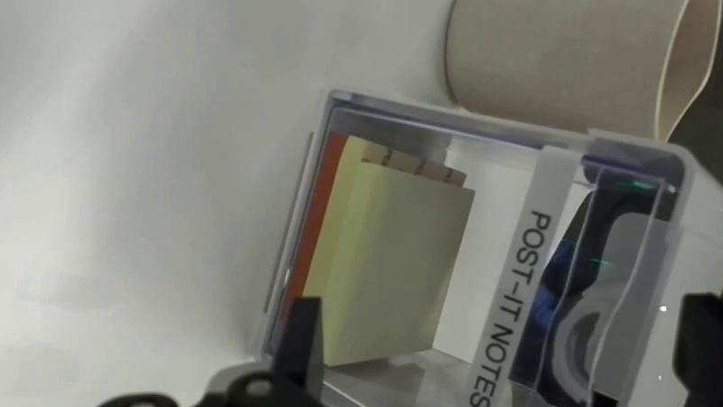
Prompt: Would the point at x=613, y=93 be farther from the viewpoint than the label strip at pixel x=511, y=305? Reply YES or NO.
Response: YES.

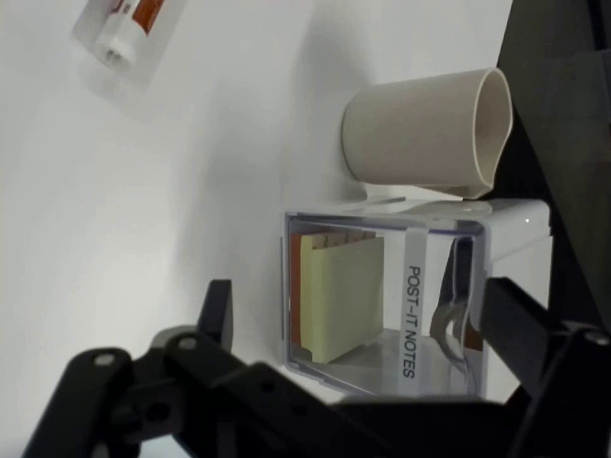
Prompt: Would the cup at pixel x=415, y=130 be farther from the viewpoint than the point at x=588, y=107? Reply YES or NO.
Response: NO.

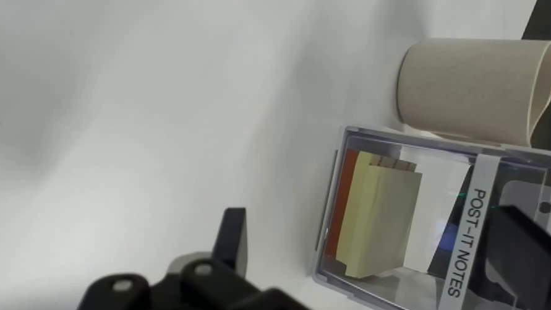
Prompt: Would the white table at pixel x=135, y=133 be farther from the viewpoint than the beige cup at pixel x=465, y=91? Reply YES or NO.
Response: NO.

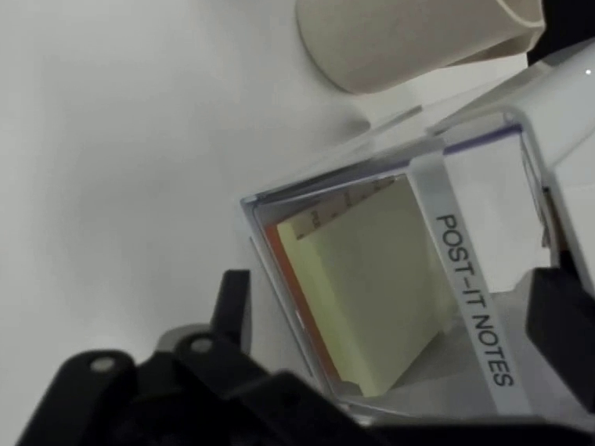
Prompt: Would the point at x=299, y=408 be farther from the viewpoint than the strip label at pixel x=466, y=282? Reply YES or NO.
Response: NO.

